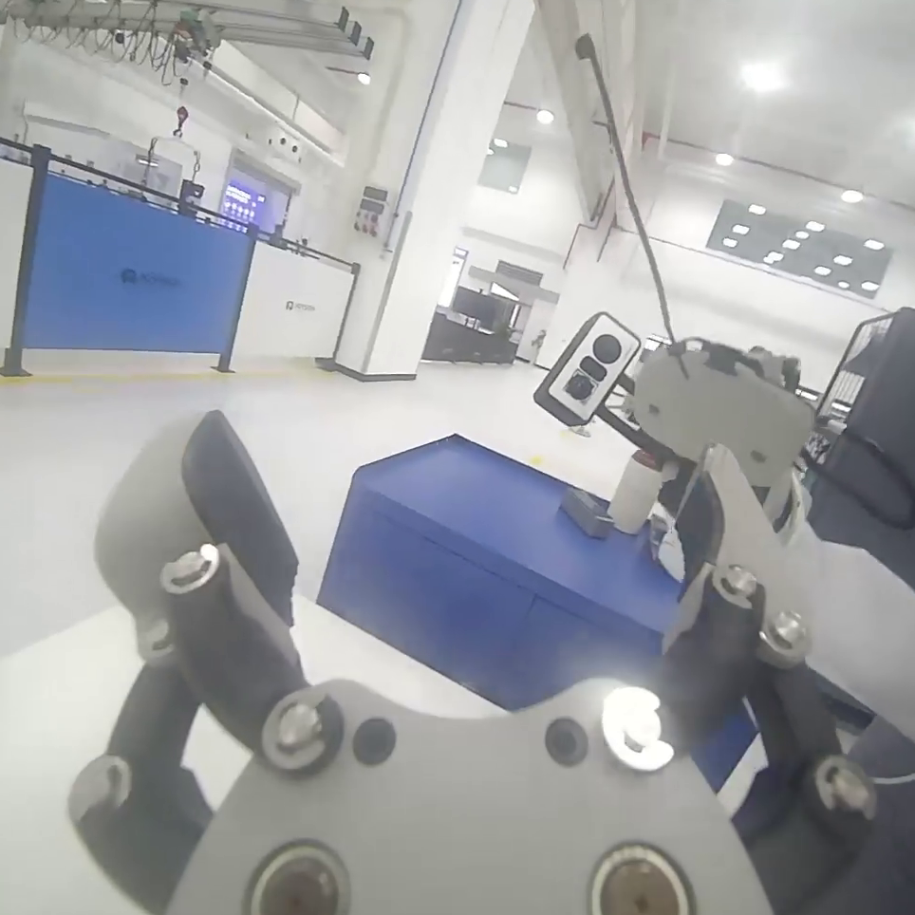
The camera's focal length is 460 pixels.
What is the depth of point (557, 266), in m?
7.526
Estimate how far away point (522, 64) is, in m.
5.650
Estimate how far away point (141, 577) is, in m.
0.073
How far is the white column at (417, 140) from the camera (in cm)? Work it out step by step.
True size ≈ 103.4 cm
Edges: (380, 131), (483, 157)
Size in the image = √((483 − 380)² + (157 − 131)²) = 106 px
Depth = focal length × true size ÷ size in the image = 460 × 103.4 ÷ 106 = 448.7 cm
